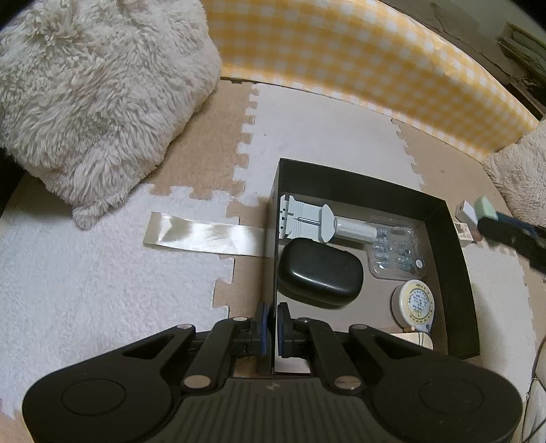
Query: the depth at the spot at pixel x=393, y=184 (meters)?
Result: Roughly 0.229 m.
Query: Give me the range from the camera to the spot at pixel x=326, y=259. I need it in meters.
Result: Roughly 0.215 m.
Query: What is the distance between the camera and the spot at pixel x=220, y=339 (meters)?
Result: Roughly 0.082 m.
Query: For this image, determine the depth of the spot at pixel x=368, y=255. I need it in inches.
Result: Roughly 10.2 in.
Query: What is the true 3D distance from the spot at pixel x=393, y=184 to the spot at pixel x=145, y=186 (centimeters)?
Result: Roughly 26.4 cm.
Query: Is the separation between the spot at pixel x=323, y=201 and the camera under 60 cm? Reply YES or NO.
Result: YES.
